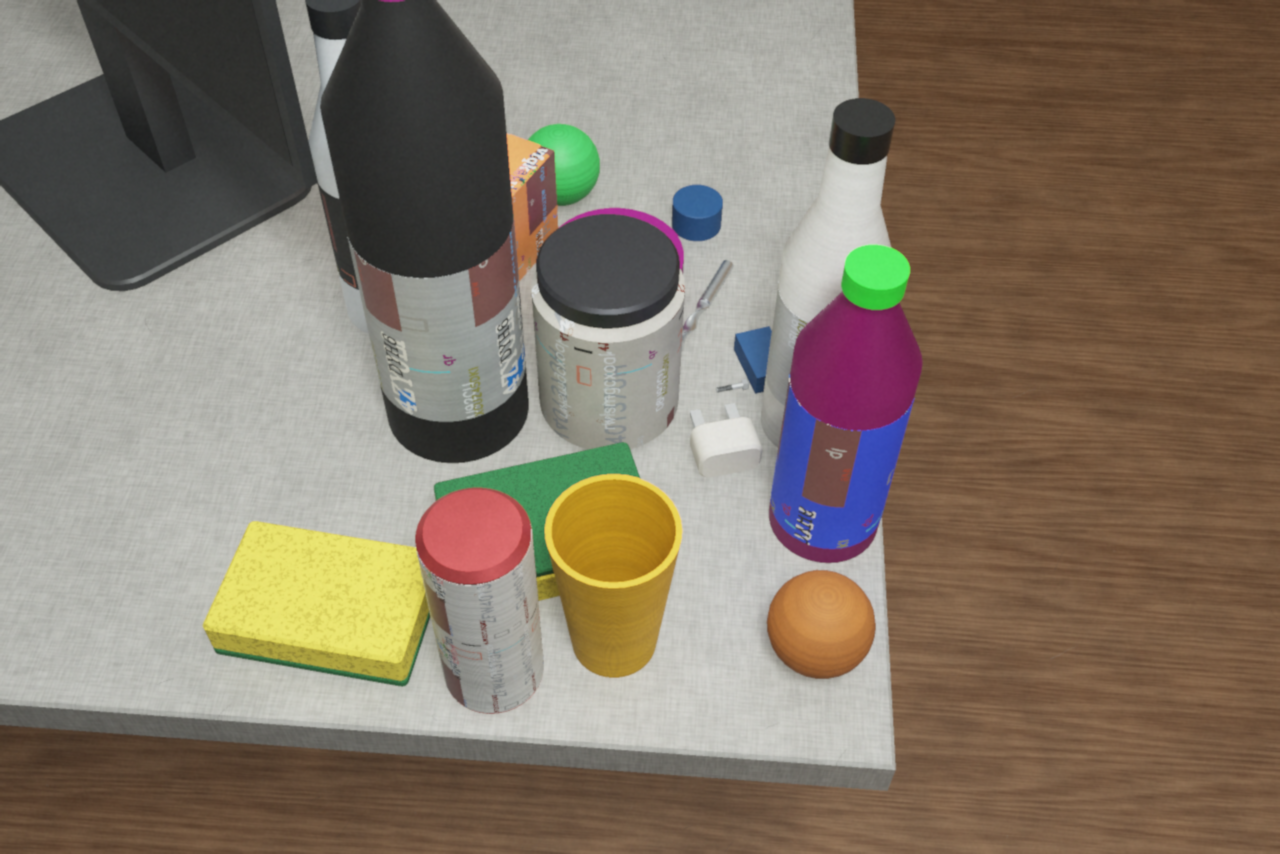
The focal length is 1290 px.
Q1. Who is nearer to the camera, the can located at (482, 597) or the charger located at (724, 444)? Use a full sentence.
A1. The nearer to the camera, of the can located at (482, 597) and the charger located at (724, 444), is the can.

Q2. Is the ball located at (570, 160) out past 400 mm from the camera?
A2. yes

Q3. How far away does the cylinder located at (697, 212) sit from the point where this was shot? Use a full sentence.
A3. In camera coordinates, the cylinder located at (697, 212) has a depth of 887 mm.

